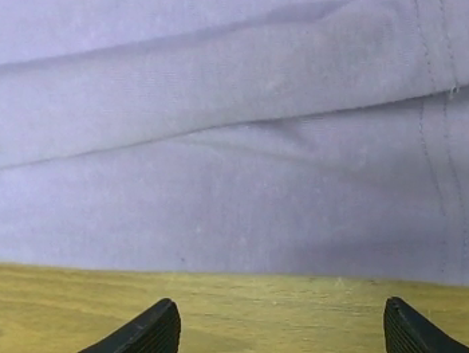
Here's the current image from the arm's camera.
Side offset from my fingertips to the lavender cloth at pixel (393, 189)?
Right by 4 centimetres.
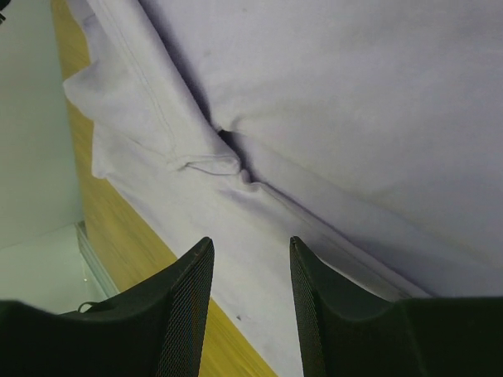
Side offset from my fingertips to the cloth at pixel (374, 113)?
Right by 5 centimetres.
